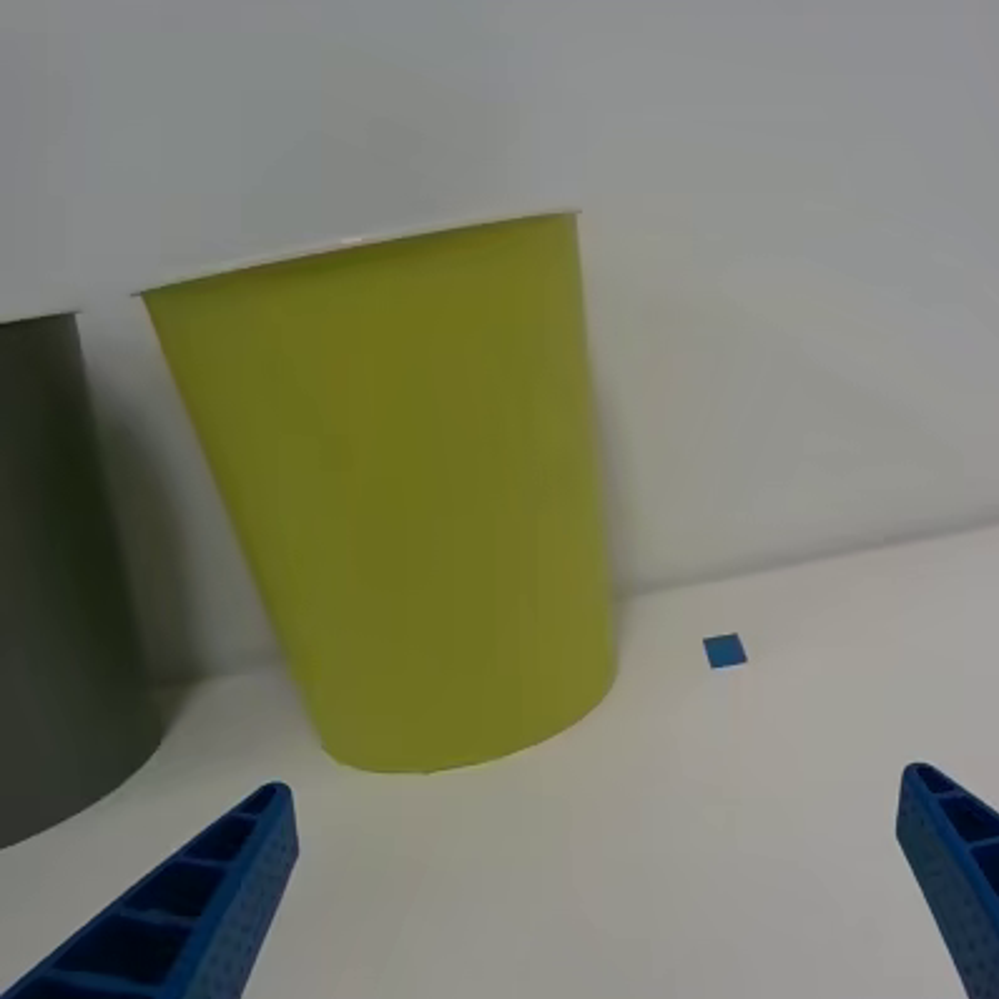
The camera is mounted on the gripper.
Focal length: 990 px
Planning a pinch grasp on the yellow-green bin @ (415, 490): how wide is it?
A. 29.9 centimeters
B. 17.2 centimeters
B. 17.2 centimeters
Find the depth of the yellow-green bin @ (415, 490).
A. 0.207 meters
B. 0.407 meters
B. 0.407 meters
